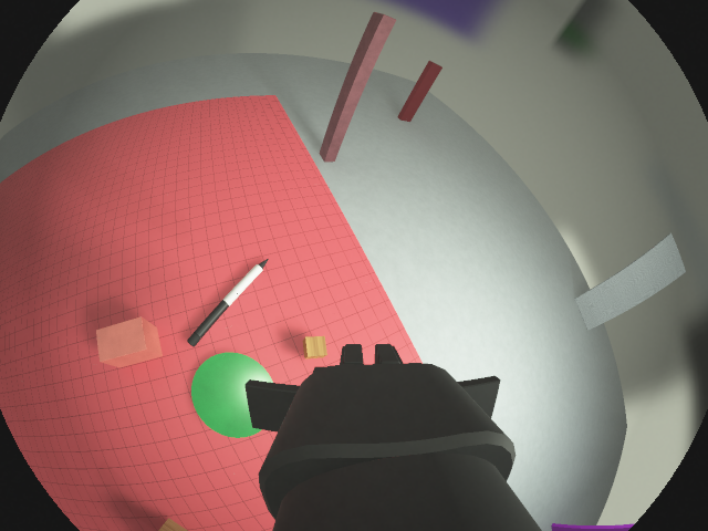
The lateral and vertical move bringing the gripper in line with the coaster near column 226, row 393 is fourteen centimetres to the left and seven centimetres down.
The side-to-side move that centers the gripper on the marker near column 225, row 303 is fifteen centimetres to the left.
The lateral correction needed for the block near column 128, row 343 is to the left.
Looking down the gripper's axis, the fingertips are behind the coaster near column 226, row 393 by five centimetres.
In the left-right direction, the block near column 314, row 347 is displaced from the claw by five centimetres to the left.
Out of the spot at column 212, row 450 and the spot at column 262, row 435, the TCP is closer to the spot at column 262, row 435.
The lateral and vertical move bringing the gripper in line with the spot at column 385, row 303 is three centimetres to the right and one centimetre up.
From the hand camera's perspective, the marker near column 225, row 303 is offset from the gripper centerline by two centimetres up.
